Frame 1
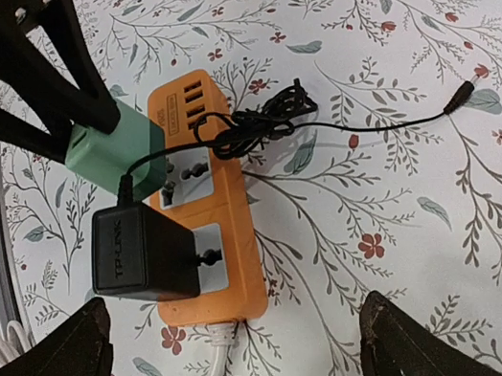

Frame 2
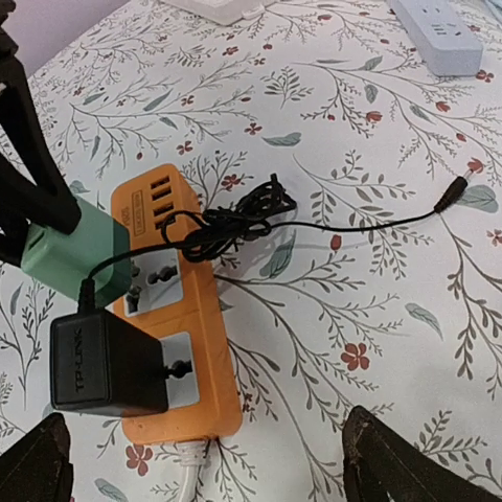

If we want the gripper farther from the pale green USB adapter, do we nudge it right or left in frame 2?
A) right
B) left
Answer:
A
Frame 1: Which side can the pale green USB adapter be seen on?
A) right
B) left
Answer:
B
